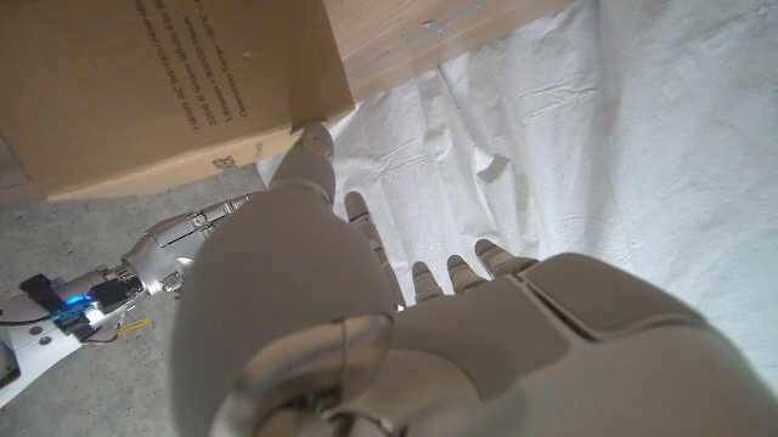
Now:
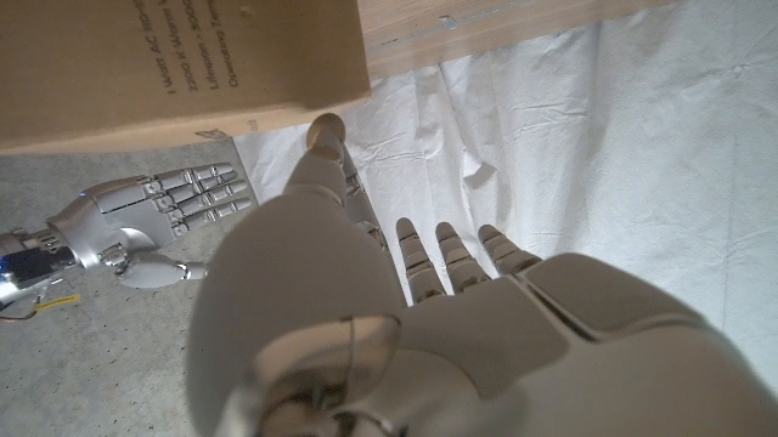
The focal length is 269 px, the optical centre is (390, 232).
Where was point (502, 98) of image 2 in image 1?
[506, 88]
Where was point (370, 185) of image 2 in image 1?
[386, 194]
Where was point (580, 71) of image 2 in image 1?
[584, 45]
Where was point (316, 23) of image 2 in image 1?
[292, 53]
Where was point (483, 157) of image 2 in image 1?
[494, 149]
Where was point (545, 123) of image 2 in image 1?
[554, 105]
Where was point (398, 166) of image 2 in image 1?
[410, 172]
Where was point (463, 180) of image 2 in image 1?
[477, 175]
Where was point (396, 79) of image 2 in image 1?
[399, 88]
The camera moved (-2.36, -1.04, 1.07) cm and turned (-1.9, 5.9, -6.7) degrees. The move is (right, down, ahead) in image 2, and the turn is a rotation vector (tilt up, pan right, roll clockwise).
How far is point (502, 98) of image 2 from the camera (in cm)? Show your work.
In image 1: (506, 88)
Lens distortion: small, but non-square pixels can throw off triangulation
Depth by eye: about 63.8 cm
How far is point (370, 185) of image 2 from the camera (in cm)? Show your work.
In image 1: (386, 194)
Lens distortion: small
Corrected for the turn = (386, 194) rotated by (1.9, -5.9, 6.7) degrees = (363, 183)
Parallax in x = 363 - 370 = -7 px, too small to triangulate
Depth by eye: about 82.6 cm
